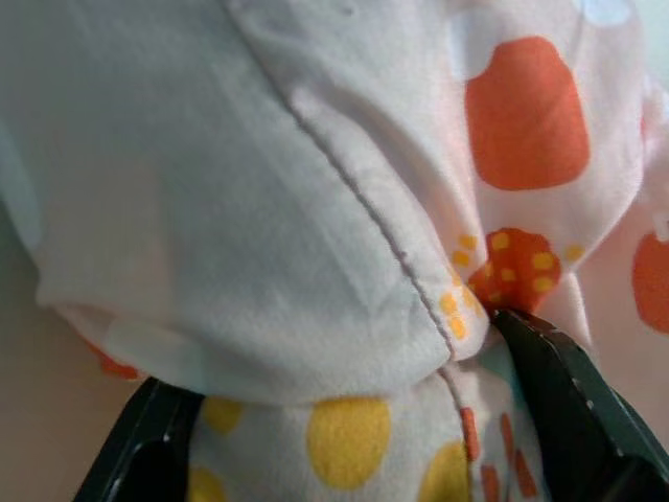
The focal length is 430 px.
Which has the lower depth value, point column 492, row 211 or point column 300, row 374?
Point column 300, row 374
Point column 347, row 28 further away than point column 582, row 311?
No
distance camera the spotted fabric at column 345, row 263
Roughly 2 in
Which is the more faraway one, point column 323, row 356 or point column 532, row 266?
Point column 532, row 266
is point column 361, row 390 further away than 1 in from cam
Yes
